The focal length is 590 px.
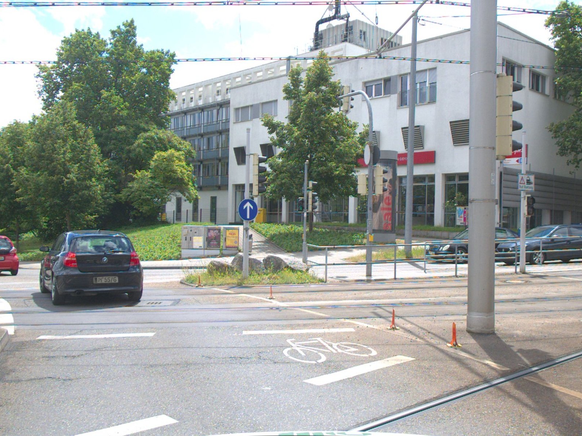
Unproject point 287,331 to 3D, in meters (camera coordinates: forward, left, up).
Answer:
(8.66, 0.05, -1.60)

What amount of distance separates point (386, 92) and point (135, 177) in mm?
22519

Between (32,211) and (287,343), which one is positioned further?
(32,211)

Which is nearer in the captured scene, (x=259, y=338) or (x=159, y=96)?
(x=259, y=338)

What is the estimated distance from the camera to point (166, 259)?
2912 centimetres

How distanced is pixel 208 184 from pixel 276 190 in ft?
119

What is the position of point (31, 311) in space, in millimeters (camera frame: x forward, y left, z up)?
(11587, 5093, -1758)

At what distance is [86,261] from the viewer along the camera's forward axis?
36.0ft

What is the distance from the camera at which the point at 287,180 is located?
32.3 meters

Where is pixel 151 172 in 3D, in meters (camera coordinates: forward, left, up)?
(51.60, 12.24, 3.83)

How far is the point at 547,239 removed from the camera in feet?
71.4

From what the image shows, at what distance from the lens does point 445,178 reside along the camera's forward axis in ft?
126

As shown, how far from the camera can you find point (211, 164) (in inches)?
2749

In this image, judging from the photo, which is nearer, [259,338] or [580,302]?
[259,338]

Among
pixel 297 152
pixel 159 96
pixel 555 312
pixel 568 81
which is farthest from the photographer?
pixel 159 96

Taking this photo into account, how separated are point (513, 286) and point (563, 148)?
1104 inches

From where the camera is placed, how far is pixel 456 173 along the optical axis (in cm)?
3791

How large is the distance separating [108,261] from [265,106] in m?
42.0

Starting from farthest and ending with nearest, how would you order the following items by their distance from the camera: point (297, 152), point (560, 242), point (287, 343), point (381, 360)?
1. point (297, 152)
2. point (560, 242)
3. point (287, 343)
4. point (381, 360)

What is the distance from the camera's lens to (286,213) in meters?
49.3

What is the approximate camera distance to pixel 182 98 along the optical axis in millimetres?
75428

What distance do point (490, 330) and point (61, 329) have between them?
6.64 meters

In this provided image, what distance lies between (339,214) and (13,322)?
38.3 metres
